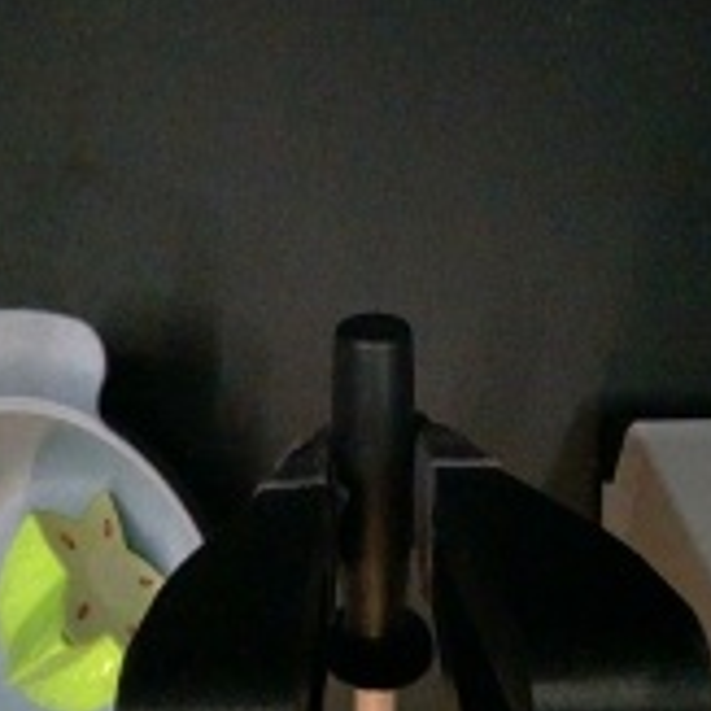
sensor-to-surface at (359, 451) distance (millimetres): 120
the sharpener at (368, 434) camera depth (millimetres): 119
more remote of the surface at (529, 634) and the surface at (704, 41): surface at (704, 41)
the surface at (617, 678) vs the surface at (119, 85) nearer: surface at (617, 678)
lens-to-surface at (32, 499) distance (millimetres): 225
